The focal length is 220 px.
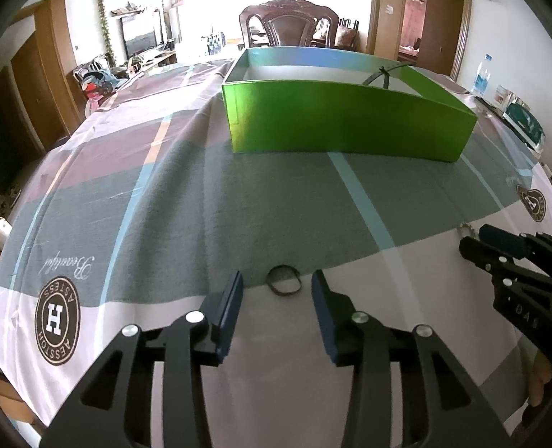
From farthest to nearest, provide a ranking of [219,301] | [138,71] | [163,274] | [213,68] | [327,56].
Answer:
1. [138,71]
2. [213,68]
3. [327,56]
4. [163,274]
5. [219,301]

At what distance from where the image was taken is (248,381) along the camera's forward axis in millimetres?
96

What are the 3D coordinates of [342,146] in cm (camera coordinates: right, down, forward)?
(6.5, -7.5, 20.1)

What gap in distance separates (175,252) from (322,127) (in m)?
0.160

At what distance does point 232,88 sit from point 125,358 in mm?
183

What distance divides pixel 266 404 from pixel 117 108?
0.545m

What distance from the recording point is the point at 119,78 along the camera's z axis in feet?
6.497

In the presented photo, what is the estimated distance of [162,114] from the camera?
282 millimetres

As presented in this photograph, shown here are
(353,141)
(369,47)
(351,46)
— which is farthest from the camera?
(351,46)

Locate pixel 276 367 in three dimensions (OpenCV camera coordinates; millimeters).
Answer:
(0, 77, 101)

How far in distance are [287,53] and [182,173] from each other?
262 mm

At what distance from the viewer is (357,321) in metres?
0.072

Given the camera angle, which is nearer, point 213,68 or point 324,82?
point 324,82

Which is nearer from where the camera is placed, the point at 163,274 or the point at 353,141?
the point at 163,274

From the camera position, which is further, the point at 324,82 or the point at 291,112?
the point at 291,112

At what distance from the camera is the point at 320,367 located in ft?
0.327

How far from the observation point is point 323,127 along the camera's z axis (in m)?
0.182

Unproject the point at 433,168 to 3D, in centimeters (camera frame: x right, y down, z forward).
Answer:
(17.9, -6.3, 19.8)

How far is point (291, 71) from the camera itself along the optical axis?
0.294 meters

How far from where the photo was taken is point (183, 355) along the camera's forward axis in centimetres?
5.6

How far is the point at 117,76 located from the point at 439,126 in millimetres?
3550

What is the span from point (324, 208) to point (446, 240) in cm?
11.1

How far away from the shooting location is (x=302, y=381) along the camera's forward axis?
0.095m
